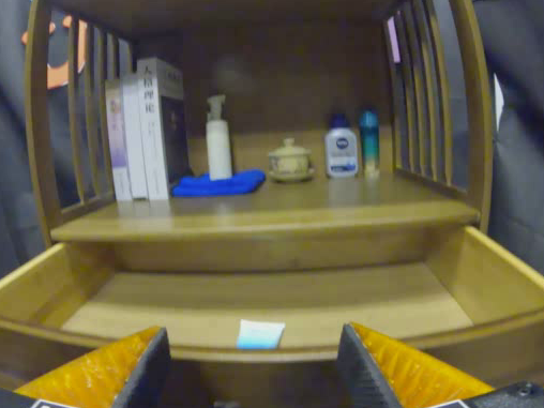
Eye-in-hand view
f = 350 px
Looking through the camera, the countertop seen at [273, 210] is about 0.430 m away.
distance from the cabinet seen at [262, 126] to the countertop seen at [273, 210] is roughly 0.296 m
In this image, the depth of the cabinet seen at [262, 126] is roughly 0.662 m.
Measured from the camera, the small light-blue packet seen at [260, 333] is 0.339 m away.
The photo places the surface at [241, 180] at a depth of 0.563 m.
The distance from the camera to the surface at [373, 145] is 0.644 m.
